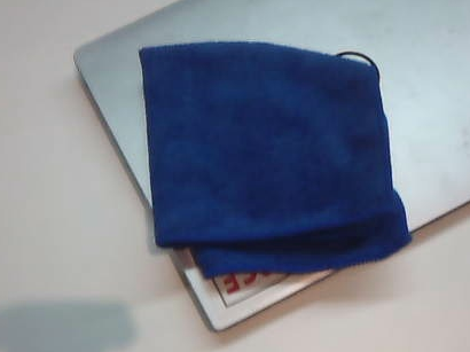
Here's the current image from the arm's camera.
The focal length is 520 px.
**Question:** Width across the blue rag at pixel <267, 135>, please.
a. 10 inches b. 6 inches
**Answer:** b. 6 inches

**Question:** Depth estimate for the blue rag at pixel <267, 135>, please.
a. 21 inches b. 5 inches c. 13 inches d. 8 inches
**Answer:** c. 13 inches

